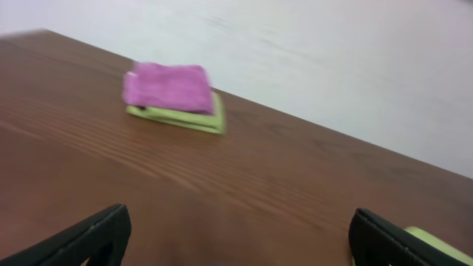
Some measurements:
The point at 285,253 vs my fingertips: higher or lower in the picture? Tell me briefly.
In the picture, the point at 285,253 appears lower than the fingertips.

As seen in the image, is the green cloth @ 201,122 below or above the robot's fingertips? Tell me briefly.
The green cloth @ 201,122 appears above the robot's fingertips in the image.

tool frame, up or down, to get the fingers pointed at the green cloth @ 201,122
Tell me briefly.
It's down.

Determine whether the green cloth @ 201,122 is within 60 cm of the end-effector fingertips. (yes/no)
yes

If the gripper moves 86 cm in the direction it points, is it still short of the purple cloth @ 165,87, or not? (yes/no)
no

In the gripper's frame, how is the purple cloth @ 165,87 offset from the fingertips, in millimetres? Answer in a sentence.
Move 131 mm to the left, 43 mm down and 352 mm forward.

